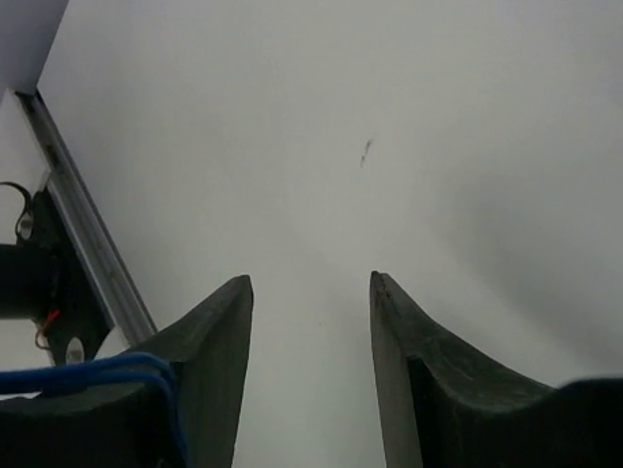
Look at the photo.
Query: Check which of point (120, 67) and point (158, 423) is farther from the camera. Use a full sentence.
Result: Given point (120, 67) and point (158, 423), the farther one from the lens is point (120, 67).
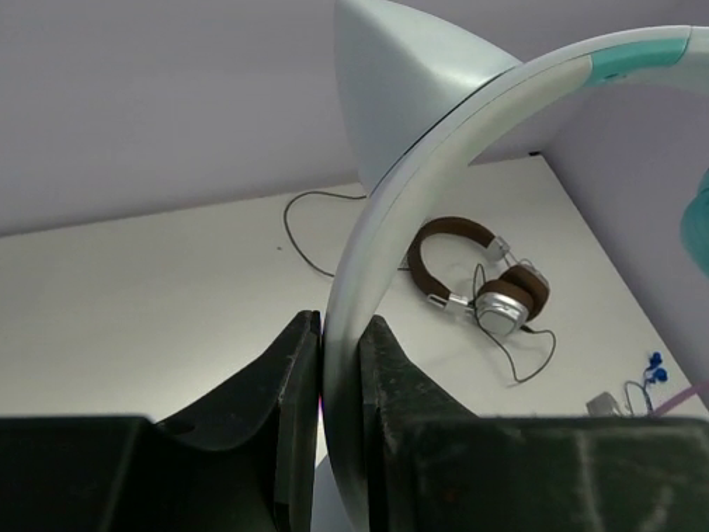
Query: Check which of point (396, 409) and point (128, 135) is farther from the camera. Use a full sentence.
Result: Given point (396, 409) and point (128, 135), the farther one from the lens is point (128, 135).
